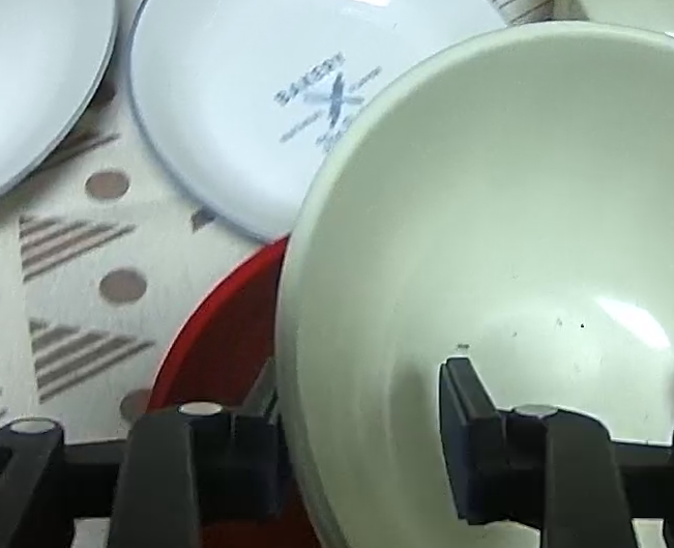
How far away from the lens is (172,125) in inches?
12.13

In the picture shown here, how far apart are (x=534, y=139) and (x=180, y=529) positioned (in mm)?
135

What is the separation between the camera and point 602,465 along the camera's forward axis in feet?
0.294

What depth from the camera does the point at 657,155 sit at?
0.181m

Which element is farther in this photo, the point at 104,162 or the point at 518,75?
the point at 104,162

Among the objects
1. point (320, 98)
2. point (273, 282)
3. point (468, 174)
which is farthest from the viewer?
point (320, 98)

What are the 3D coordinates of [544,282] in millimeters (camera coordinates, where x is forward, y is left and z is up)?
(201, -55, -3)

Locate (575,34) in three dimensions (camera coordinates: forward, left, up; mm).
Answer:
(161, -53, 53)

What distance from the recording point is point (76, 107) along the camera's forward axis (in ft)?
0.938

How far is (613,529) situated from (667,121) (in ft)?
0.423

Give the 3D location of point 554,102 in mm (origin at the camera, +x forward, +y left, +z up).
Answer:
(174, -51, 40)

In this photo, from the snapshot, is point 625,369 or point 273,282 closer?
point 625,369

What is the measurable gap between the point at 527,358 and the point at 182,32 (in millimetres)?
216

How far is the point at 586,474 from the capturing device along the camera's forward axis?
0.087 meters

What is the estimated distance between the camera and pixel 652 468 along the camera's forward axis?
98 mm

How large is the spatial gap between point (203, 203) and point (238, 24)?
0.337 ft

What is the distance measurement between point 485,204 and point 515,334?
0.037 meters

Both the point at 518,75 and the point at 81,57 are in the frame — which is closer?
the point at 518,75

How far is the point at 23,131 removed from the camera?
301 mm

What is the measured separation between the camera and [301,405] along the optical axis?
12.8 cm

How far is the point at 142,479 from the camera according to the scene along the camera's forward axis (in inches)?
3.41

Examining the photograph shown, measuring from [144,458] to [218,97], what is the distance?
264mm

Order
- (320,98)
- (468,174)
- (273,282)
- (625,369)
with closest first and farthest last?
(468,174) → (625,369) → (273,282) → (320,98)
